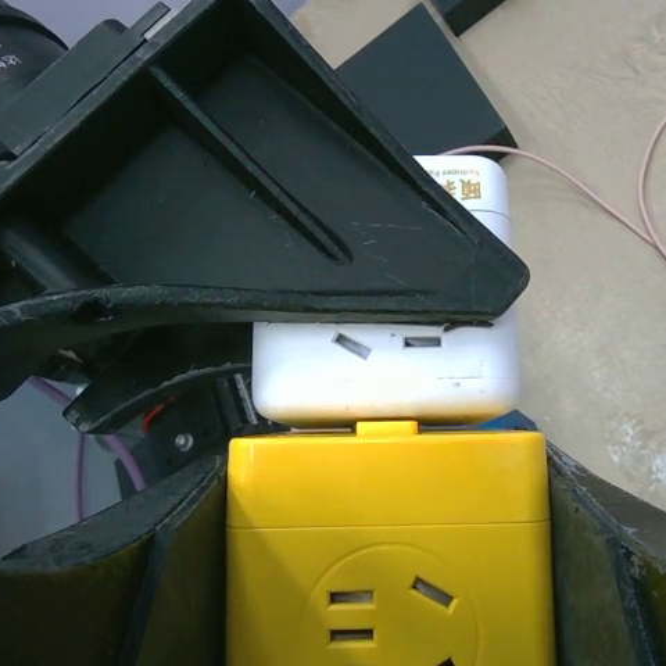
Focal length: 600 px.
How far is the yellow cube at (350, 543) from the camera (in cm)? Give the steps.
Physical size: about 5.5 cm
Opposite edges: (226, 543), (550, 543)
Apparent size = 550 - 226 = 324 px
Depth = focal length * physical size / apparent size = 600 * 5.5 / 324 = 10.2 cm
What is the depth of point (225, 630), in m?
0.101
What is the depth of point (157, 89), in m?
0.108
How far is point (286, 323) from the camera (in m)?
0.117
